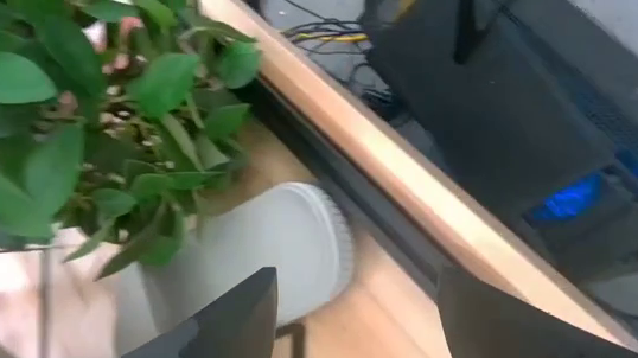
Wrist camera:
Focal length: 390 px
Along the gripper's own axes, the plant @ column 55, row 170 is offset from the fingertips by 5.4 inches to the left, 0.5 inches up and 3.1 inches forward.
